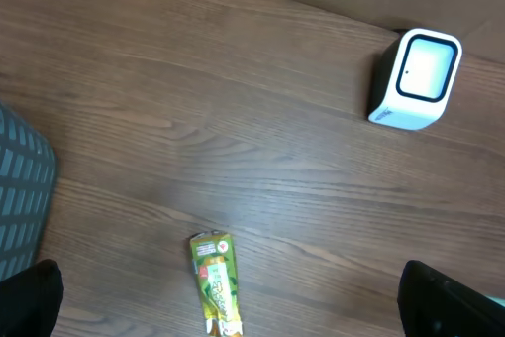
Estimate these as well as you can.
gap fingertips the green packet at 211,243:
33 centimeters
